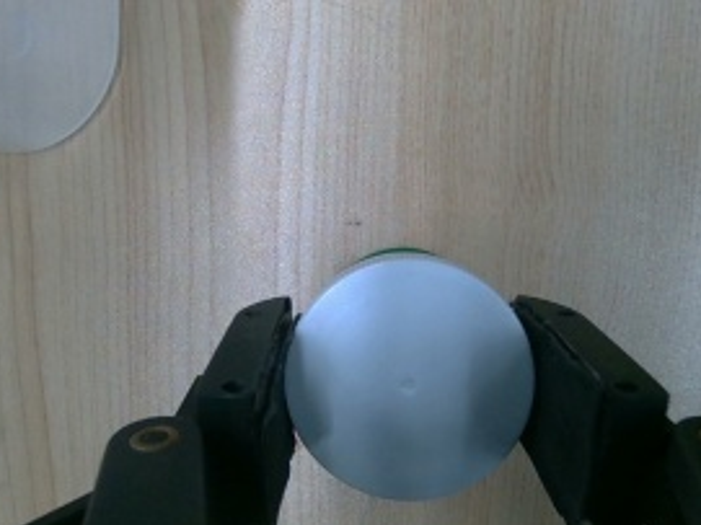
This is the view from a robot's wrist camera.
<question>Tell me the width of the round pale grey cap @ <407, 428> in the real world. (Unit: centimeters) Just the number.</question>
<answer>3.8</answer>
